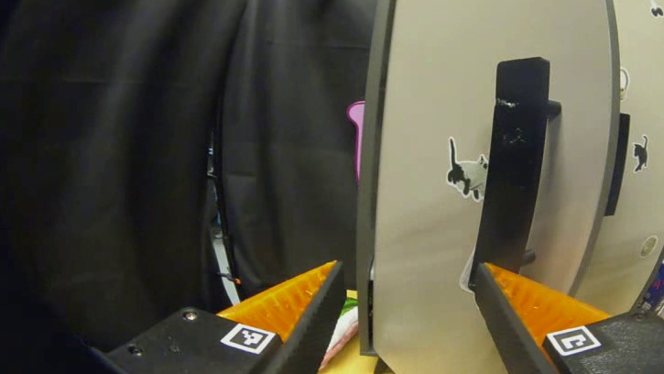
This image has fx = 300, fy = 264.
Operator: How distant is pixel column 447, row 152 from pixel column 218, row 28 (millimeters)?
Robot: 634 mm
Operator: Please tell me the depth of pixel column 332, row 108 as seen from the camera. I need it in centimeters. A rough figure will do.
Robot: 71 cm
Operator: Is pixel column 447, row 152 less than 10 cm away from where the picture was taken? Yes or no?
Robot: no
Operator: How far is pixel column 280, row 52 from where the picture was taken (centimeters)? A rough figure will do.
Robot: 68 cm
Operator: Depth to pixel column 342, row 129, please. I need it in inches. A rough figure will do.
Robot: 29 in
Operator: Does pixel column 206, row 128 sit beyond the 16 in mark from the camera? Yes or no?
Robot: yes
